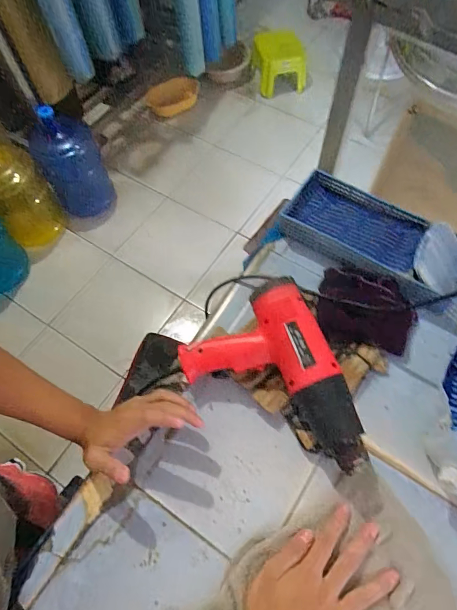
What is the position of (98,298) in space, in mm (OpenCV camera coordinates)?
(-564, -26, 1692)

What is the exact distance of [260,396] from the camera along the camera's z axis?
0.523 meters

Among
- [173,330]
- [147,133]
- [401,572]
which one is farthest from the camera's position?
[147,133]

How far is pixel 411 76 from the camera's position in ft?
5.261

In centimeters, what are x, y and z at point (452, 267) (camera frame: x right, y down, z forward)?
(33.7, -5.7, 58.7)

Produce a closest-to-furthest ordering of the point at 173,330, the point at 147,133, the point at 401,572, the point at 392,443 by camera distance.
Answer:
1. the point at 401,572
2. the point at 392,443
3. the point at 173,330
4. the point at 147,133

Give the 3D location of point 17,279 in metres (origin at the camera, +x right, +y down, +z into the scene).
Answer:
(-0.856, -0.105, 1.581)

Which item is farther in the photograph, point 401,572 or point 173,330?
point 173,330

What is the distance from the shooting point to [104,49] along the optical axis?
1.633 metres

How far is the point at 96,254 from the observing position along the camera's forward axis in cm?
170.1

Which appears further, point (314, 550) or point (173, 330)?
point (173, 330)

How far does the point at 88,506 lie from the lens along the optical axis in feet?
1.597

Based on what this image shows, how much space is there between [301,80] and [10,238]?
1602 mm

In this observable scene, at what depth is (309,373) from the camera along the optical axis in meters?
0.467

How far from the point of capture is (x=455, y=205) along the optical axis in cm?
87.4

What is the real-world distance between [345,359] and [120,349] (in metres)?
1.260

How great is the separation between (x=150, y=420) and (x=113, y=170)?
1.817 meters

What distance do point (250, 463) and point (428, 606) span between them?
0.237 metres

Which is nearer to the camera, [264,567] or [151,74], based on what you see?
[264,567]

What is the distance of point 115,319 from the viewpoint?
1674mm

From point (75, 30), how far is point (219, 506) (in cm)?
176.5

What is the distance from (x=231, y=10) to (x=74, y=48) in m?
1.137

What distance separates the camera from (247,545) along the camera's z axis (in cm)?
46.1
